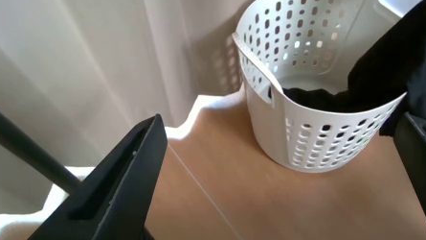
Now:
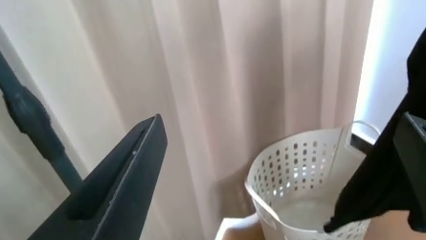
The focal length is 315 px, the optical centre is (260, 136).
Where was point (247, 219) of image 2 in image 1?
[229, 97]
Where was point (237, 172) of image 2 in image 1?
[219, 28]
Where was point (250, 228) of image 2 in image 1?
[232, 109]
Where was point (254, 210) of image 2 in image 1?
[237, 86]
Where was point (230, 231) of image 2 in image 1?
[206, 112]
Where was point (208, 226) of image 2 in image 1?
[177, 102]
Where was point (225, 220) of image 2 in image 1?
[200, 97]
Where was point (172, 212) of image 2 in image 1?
[125, 79]
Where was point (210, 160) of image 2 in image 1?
[179, 5]
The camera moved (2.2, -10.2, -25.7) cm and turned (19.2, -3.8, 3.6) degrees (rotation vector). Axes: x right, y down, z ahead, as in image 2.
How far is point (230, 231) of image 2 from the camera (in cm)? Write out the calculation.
In image 1: (206, 112)
Lens distortion: small
With the camera's turn undone = (206, 112) rotated by (-19.2, 3.8, -3.6) degrees = (228, 222)
Parallax in y = 222 − 231 = -9 px, too small to triangulate
Depth by eye ≈ 113.8 cm
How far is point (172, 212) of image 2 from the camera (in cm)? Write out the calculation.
In image 1: (125, 79)
Lens distortion: small
With the camera's turn undone = (125, 79) rotated by (-19.2, 3.8, -3.6) degrees = (149, 193)
Parallax in x = 149 − 172 = -23 px
Pixels from centre = 149 − 260 = -111 px
Depth = (focal length × move right − pixels from centre × move ahead) / parallax = (315 × 2.2 − (-111) × (-25.7)) / (-23) = (693 − 2852.7) / (-23) = -2159.7 / (-23) = 93.9 cm
